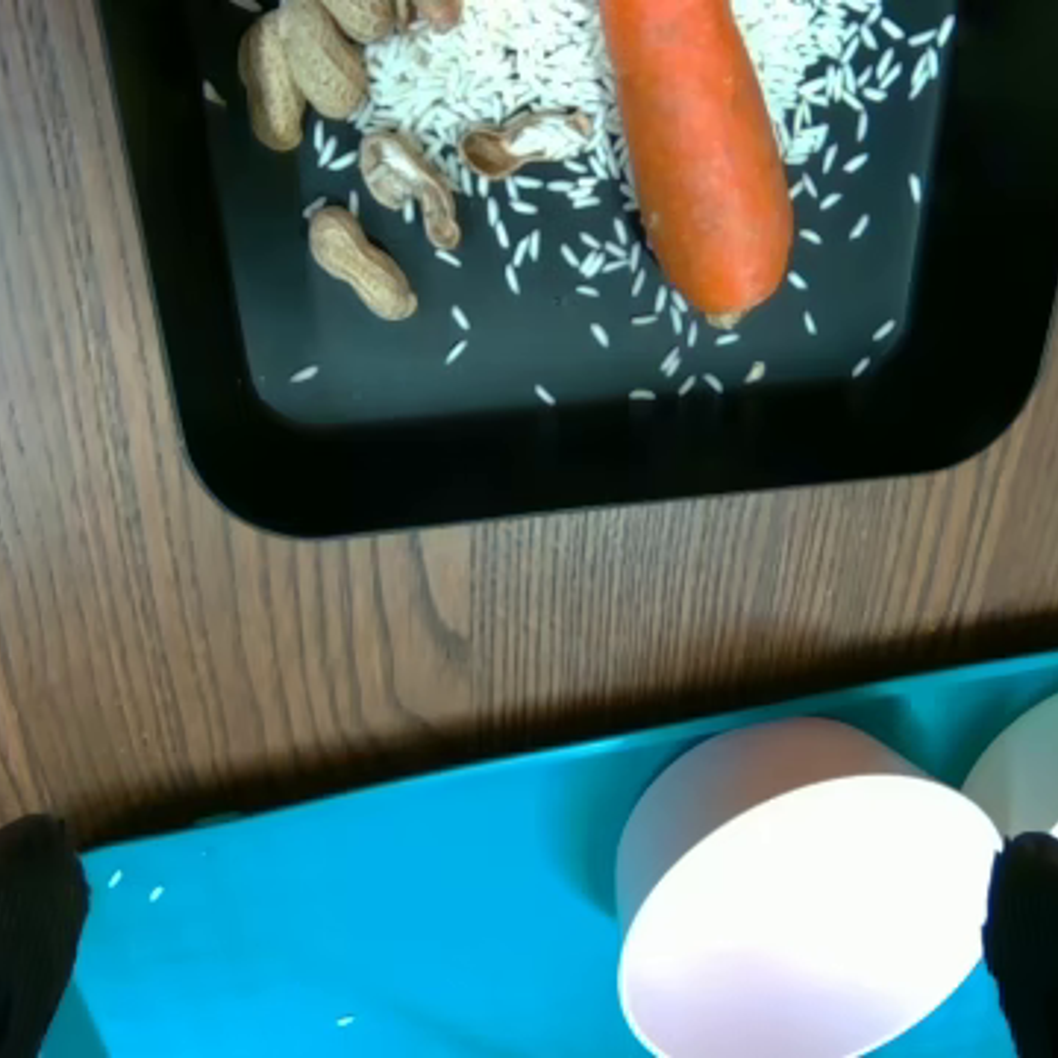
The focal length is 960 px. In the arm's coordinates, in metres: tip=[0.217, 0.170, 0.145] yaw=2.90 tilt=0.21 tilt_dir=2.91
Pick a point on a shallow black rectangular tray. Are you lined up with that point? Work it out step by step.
Shallow black rectangular tray: at (427, 442)
Spot straight below the gripper: (402, 401)
Gap right in the picture ≈ 0.005 m
Gap up in the picture ≈ -0.009 m
Picture right, in the arm's axes = (cos(yaw), sin(yaw)) = (cos(2.90), sin(2.90)) = (-0.971, 0.239)
Picture up, in the arm's axes = (-sin(yaw), cos(yaw)) = (-0.239, -0.971)
Move = gap right · picture right + gap up · picture up = 0.005 · (-0.971, 0.239) + (-0.009) · (-0.239, -0.971) = (-0.003, 0.010) m
Target = tip + move = (0.217, 0.170) + (-0.003, 0.010) = (0.214, 0.180) m
Length of the move = √((-0.003)² + 0.010²) = 0.010 m
Lined up (within 0.02 m)? 0.010 < 0.02, so yes
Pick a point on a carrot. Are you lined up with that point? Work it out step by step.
Carrot: at (700, 136)
Spot straight below the gripper: (402, 401)
Gap right in the picture ≈ 0.058 m
Gap up in the picture ≈ 0.060 m
Picture right, in the arm's axes = (cos(yaw), sin(yaw)) = (cos(2.90), sin(2.90)) = (-0.971, 0.239)
Picture up, in the arm's axes = (-sin(yaw), cos(yaw)) = (-0.239, -0.971)
Move = gap right · picture right + gap up · picture up = 0.058 · (-0.971, 0.239) + 0.060 · (-0.239, -0.971) = (-0.071, -0.044) m
Target = tip + move = (0.217, 0.170) + (-0.071, -0.044) = (0.146, 0.126) m
Length of the move = √((-0.071)² + (-0.044)²) = 0.084 m
Lined up (within 0.02 m)? 0.084 ≥ 0.02, so no
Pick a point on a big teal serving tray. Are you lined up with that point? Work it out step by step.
Big teal serving tray: at (374, 921)
Spot straight below the gripper: (402, 401)
Gap right in the picture ≈ -0.019 m
Gap up in the picture ≈ -0.170 m
Picture right, in the arm's axes = (cos(yaw), sin(yaw)) = (cos(2.90), sin(2.90)) = (-0.971, 0.239)
Picture up, in the arm's axes = (-sin(yaw), cos(yaw)) = (-0.239, -0.971)
Move = gap right · picture right + gap up · picture up = -0.019 · (-0.971, 0.239) + (-0.170) · (-0.239, -0.971) = (0.059, 0.161) m
Target = tip + move = (0.217, 0.170) + (0.059, 0.161) = (0.276, 0.331) m
Length of the move = √(0.059² + 0.161²) = 0.171 m
Lined up (within 0.02 m)? 0.171 ≥ 0.02, so no
